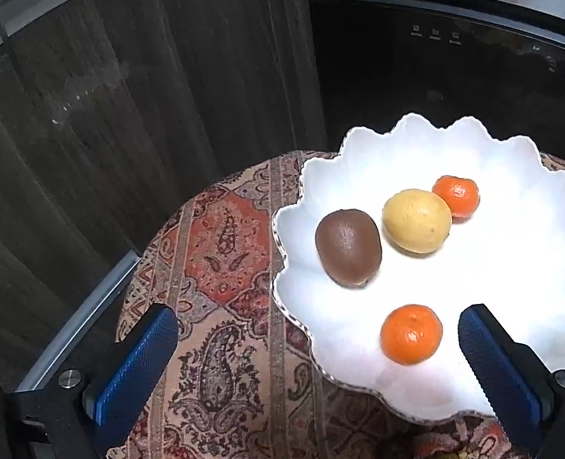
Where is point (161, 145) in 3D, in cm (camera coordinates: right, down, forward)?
(-15.7, -10.5, 41.7)

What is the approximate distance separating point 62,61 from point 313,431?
39.8 centimetres

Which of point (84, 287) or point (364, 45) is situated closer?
point (84, 287)

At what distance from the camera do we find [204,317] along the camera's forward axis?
1.001 feet

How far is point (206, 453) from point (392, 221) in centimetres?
24.2

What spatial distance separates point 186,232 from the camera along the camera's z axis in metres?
0.38

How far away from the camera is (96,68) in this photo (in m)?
0.30

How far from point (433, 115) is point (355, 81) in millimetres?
138

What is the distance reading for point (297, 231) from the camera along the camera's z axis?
281 mm

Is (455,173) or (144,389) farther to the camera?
(455,173)

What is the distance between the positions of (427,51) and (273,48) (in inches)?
9.53

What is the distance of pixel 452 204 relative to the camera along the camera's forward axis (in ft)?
0.92

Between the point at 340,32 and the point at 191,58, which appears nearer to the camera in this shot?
the point at 191,58

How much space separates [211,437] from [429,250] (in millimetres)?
238

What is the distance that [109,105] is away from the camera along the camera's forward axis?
1.094 feet

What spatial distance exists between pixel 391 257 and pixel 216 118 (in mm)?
319

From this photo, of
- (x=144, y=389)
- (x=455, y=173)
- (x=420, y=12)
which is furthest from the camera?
(x=420, y=12)

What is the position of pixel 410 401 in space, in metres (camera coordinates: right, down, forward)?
(0.078, 0.110, 0.188)

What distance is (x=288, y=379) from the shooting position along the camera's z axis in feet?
0.84

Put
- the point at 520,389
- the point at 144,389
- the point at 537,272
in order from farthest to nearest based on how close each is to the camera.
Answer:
the point at 537,272 → the point at 144,389 → the point at 520,389

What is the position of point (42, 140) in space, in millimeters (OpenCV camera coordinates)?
(-248, -85, 283)

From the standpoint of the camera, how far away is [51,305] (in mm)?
357

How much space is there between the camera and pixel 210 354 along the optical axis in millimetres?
280
